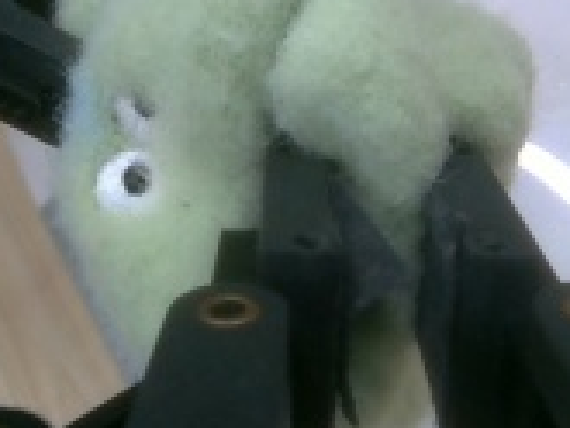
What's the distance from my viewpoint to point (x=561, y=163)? Around 0.249m.
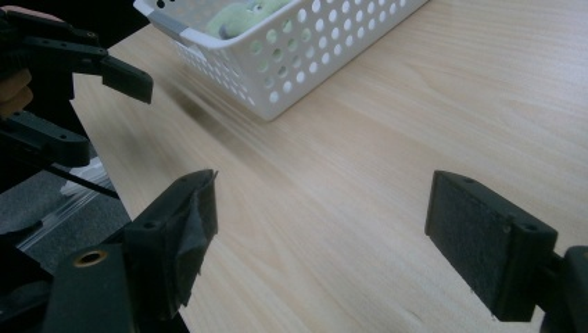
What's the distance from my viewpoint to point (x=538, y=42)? Around 0.238m.
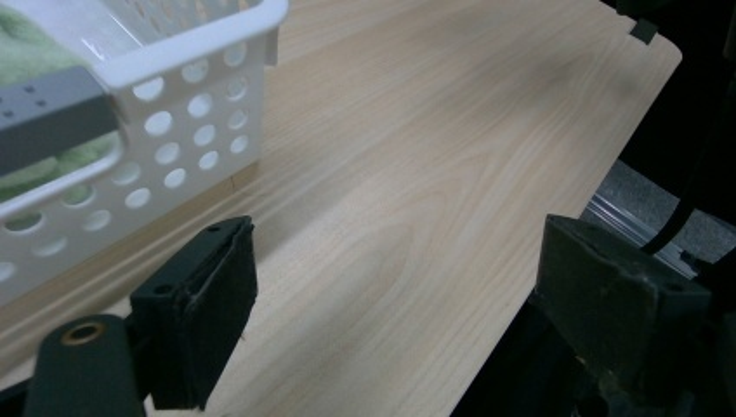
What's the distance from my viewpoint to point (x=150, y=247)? Around 0.151m.
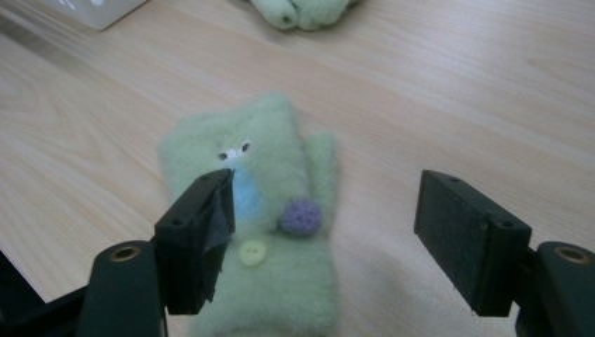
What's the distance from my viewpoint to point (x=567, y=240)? Around 0.123m.
